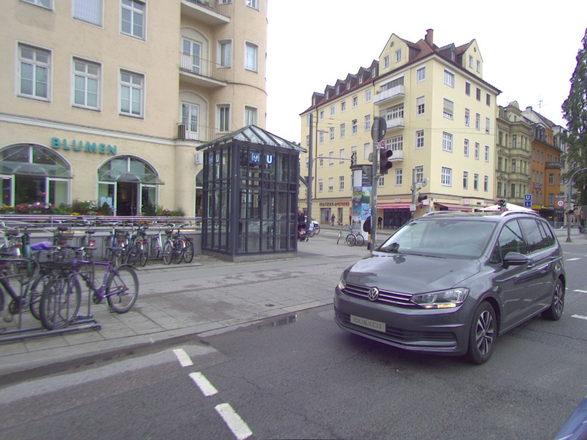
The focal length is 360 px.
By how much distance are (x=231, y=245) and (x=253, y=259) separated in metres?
0.78

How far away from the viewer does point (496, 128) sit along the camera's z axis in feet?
152

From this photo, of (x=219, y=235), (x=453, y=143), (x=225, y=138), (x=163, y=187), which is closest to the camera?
(x=225, y=138)

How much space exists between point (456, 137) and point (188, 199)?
31757 mm

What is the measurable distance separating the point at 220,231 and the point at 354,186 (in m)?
9.75

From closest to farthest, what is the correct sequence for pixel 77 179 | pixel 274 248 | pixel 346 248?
pixel 274 248 → pixel 346 248 → pixel 77 179

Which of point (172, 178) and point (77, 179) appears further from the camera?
point (172, 178)

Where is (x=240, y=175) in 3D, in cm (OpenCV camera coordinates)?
(-158, -128, 1104)

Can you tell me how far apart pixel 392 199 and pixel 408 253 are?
3851 cm

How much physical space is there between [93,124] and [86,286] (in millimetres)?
13254

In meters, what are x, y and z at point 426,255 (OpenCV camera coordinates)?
(1.64, 0.42, 4.44)

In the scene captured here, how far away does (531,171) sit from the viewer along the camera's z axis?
54.8 m

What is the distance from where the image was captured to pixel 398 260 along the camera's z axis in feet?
14.6

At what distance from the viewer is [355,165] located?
62.5 ft

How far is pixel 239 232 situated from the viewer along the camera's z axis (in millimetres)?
10784

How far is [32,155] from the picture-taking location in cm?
1752

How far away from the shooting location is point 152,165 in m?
19.5

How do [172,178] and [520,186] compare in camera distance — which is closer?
[172,178]

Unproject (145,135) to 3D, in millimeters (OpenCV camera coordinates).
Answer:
(-7655, -4237, 19093)

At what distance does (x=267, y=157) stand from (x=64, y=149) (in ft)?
36.8

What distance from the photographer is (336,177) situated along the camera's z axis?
169ft

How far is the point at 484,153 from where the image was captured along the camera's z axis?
44.2m

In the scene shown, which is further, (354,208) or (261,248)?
(354,208)
